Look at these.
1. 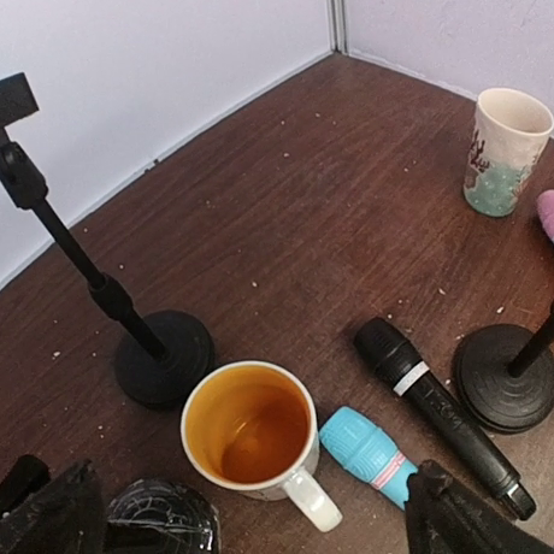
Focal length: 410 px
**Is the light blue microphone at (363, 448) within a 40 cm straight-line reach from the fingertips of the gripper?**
Yep.

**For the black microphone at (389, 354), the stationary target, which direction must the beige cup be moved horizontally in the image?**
Left.

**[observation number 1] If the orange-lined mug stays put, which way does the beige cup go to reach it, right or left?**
Left.

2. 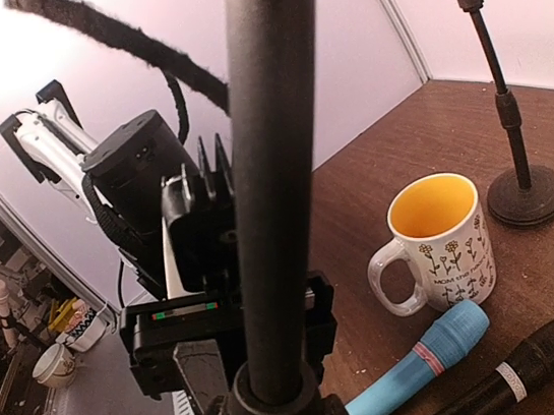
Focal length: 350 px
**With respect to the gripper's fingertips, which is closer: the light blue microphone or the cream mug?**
The light blue microphone.

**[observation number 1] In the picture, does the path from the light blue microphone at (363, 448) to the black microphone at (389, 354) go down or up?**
Up.

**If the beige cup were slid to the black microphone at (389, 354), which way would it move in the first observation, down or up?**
Down.

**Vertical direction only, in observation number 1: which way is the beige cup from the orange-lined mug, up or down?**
Up.

